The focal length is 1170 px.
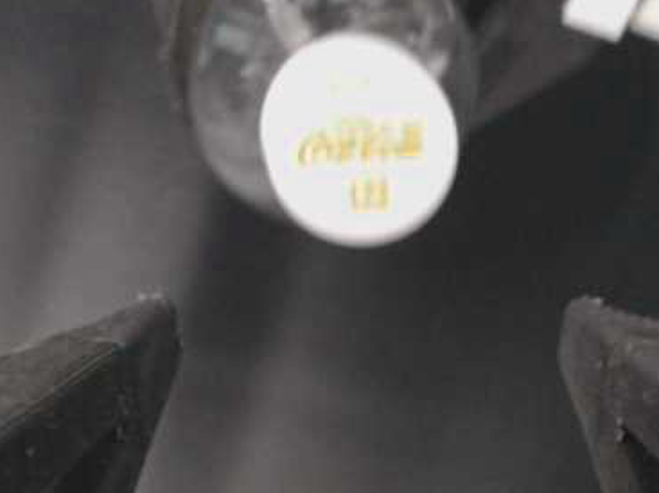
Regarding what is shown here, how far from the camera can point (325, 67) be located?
0.193 metres

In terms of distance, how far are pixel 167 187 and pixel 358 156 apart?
205 mm

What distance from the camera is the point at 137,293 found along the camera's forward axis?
15.50 inches

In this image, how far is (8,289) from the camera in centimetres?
39.2

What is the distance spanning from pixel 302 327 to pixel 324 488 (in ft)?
0.200

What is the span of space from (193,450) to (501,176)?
143 mm

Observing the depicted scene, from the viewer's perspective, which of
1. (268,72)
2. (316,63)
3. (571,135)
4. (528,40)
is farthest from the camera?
(571,135)

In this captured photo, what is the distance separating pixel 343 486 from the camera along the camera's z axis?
0.415 meters

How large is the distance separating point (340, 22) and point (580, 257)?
18.0 centimetres

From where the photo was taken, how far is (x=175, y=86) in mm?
313

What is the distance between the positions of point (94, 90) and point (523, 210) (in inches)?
5.77

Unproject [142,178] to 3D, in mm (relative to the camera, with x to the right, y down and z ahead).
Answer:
(-61, -22, 385)

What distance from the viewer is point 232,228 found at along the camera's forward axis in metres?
0.390

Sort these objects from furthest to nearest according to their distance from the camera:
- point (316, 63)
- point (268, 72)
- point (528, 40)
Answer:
point (528, 40), point (268, 72), point (316, 63)

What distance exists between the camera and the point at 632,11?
0.911 feet

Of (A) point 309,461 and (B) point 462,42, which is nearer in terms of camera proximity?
(B) point 462,42

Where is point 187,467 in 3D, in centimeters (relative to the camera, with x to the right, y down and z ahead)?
(-5.0, 7.8, 41.0)

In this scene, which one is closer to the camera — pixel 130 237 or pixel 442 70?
pixel 442 70

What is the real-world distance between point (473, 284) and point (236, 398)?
0.091 meters

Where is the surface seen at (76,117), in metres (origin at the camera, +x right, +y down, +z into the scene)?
(-0.081, -0.041, 0.379)

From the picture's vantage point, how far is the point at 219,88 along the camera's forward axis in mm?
256

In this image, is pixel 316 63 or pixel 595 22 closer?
pixel 316 63

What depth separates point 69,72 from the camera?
1.231ft
